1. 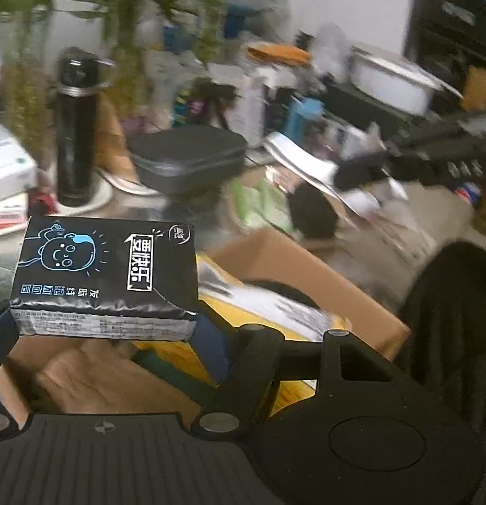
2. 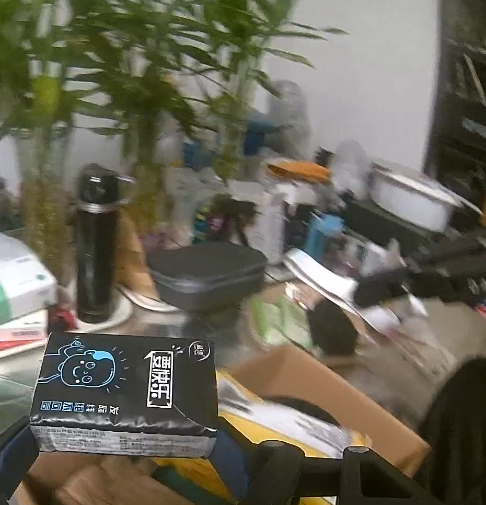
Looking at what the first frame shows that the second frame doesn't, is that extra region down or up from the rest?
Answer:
down
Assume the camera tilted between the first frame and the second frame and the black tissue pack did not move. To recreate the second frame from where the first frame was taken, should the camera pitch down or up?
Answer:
up
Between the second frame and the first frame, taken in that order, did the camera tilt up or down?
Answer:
down
